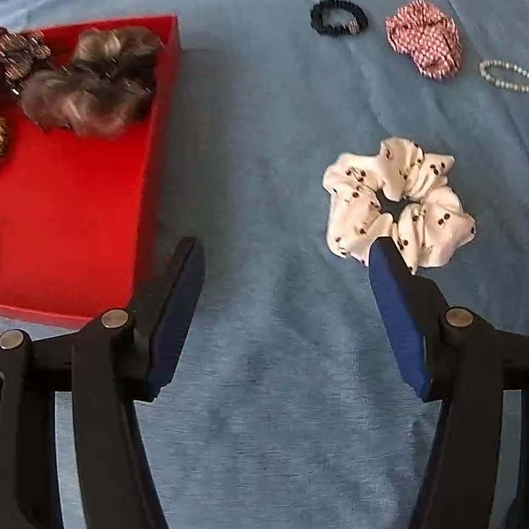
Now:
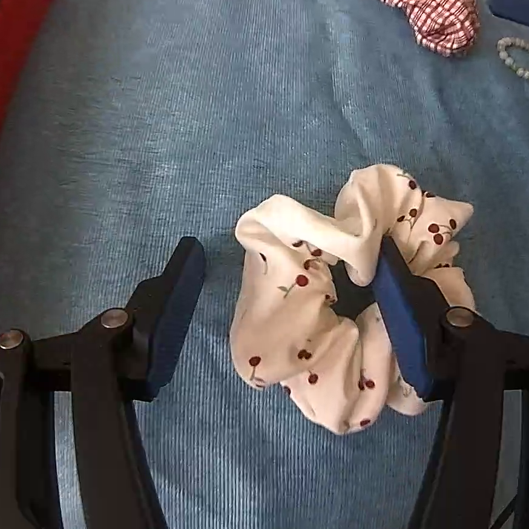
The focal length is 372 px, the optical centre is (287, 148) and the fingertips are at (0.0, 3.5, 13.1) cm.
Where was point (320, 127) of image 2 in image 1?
[367, 132]
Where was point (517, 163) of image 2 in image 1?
[498, 142]
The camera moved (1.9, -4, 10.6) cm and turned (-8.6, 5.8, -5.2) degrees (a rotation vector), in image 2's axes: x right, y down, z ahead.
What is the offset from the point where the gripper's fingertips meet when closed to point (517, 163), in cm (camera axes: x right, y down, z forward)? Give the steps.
Match in image 1: (498, 142)
Lens distortion: noticeable, but triangulation still works here
Without the rotation = (498, 142) rotated by (8.6, -5.8, 5.2) degrees = (455, 104)
Parallax in x = 455 - 517 = -62 px
Pixels from centre = 455 - 287 = 168 px
Depth = (focal length * move right - pixels from centre * move ahead) / parallax = (372 * 1.9 - 168 * 10.6) / (-62) = (706.8 - 1780.8) / (-62) = -1074 / (-62) = 17.3 cm
Right of the camera ~ 12.4 cm
Down from the camera ~ 0.8 cm
Offset = (right, down, depth) - fingertips = (12.4, 0.8, 17.3) - (0.0, 3.5, 13.1) = (12.4, -2.7, 4.2) cm
Between the fingers? no
